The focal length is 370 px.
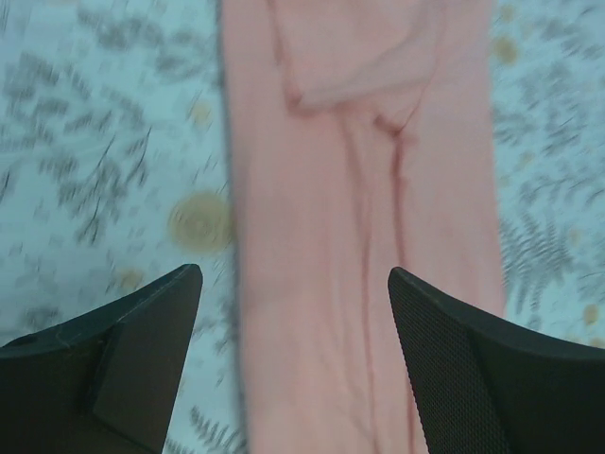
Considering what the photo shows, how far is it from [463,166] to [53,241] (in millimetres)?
301

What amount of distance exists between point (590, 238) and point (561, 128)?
11.6 centimetres

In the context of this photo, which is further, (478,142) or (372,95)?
(478,142)

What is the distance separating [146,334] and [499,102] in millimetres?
356

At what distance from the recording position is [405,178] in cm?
28.7

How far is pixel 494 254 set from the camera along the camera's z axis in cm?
31.9

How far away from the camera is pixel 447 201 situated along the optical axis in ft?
0.991

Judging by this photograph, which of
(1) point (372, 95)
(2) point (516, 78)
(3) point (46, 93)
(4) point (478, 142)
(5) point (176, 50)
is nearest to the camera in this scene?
(3) point (46, 93)

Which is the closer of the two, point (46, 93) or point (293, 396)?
point (46, 93)

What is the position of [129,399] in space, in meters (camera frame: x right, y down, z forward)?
(-0.040, 0.041, 0.089)

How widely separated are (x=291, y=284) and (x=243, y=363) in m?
0.058

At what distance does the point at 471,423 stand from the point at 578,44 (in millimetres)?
463

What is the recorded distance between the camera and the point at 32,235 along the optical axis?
0.192 meters

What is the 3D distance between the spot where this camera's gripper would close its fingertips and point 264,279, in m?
0.093

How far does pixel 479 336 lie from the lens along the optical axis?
79 millimetres

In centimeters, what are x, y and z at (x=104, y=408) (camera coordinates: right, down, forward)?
(-4.0, 3.7, 7.7)

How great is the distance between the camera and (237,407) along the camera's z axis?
228 mm

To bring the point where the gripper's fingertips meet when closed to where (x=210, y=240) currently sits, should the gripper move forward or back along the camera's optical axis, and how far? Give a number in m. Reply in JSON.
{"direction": "forward", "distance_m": 0.078}

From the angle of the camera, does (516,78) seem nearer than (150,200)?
No

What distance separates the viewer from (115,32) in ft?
0.700

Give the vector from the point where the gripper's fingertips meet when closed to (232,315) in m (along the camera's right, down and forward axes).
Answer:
(-0.038, 0.035, 0.080)

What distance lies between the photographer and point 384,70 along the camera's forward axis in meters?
0.286

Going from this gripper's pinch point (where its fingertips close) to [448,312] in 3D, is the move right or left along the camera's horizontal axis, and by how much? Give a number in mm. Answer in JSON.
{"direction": "right", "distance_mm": 41}

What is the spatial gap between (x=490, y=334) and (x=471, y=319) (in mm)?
10

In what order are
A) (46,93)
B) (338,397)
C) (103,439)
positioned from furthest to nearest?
(338,397)
(46,93)
(103,439)

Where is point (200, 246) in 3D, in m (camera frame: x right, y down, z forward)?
(-0.057, 0.010, 0.225)

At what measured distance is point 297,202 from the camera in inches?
9.89
